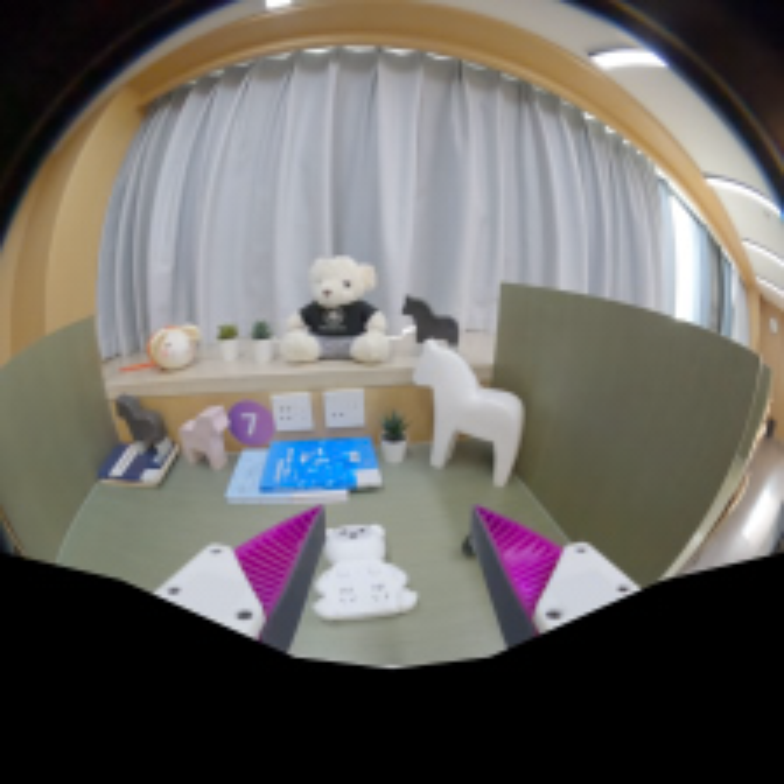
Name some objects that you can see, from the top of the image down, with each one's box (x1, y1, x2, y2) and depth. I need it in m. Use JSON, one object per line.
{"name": "round plush toy", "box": [280, 256, 388, 364], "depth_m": 0.676}
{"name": "dark gray horse figurine", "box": [402, 298, 458, 346], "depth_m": 0.717}
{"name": "small potted plant", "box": [252, 322, 273, 364], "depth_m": 0.675}
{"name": "small potted plant", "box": [217, 326, 238, 360], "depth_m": 0.696}
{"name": "round plush toy", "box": [147, 326, 200, 371], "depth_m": 0.602}
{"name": "white horse figurine", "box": [413, 340, 525, 486], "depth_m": 0.569}
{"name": "white wall socket", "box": [322, 388, 364, 427], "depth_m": 0.665}
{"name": "white wall socket", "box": [273, 392, 315, 430], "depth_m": 0.650}
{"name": "dark gray horse figurine", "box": [116, 396, 164, 452], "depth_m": 0.528}
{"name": "purple round sign", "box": [228, 399, 276, 448], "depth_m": 0.649}
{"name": "pink elephant figurine", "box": [178, 406, 228, 469], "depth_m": 0.559}
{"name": "small potted plant", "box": [382, 410, 410, 462], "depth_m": 0.647}
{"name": "blue book", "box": [259, 438, 382, 494], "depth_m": 0.607}
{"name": "light blue book", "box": [224, 448, 346, 504], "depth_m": 0.530}
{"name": "white teddy bear", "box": [312, 525, 416, 620], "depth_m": 0.336}

